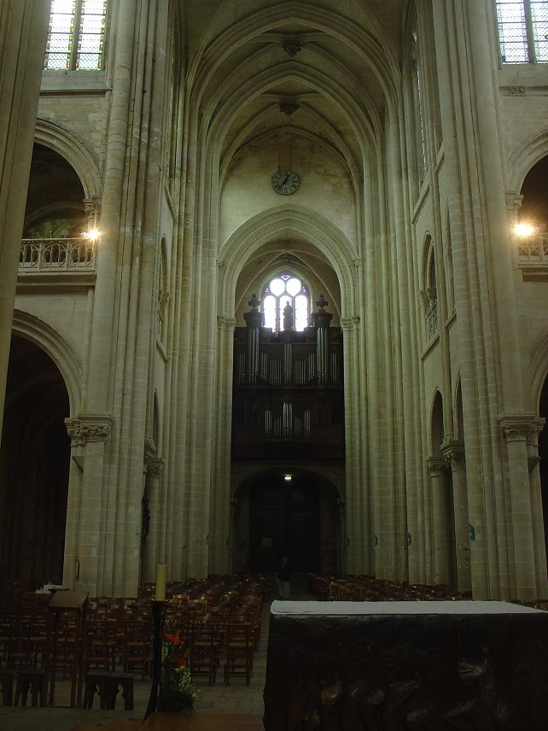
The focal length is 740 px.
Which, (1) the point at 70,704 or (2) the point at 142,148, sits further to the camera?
(2) the point at 142,148

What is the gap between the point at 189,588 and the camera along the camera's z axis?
19.5 meters

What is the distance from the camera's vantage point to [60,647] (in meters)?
11.4

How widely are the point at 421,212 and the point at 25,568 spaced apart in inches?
729

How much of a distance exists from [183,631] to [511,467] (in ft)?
26.3

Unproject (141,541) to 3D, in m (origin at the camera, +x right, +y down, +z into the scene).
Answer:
(-3.58, 4.76, 20.09)

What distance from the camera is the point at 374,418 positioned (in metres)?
29.1

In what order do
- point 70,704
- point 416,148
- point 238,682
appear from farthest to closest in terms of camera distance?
point 416,148 → point 238,682 → point 70,704

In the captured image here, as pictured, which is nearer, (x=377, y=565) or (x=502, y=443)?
(x=502, y=443)

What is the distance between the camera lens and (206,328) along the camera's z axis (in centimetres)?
2984

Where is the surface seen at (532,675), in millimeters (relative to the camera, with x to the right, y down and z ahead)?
(1825, 2193, 5258)

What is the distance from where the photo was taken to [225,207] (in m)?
35.8

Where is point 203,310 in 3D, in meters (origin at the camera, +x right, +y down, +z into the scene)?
(-2.82, -2.20, 29.75)

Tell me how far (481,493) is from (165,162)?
13188mm

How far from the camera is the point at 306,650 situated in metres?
5.23

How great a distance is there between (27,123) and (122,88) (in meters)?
10.9

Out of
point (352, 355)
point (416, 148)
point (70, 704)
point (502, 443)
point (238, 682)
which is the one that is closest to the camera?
point (70, 704)

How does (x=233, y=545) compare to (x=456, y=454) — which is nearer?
(x=456, y=454)

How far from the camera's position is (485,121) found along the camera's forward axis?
59.7 feet

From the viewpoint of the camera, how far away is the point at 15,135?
902cm

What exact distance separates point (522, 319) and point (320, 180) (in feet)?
68.9

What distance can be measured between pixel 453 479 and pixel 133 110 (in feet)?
41.3

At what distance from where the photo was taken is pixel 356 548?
31.9 meters
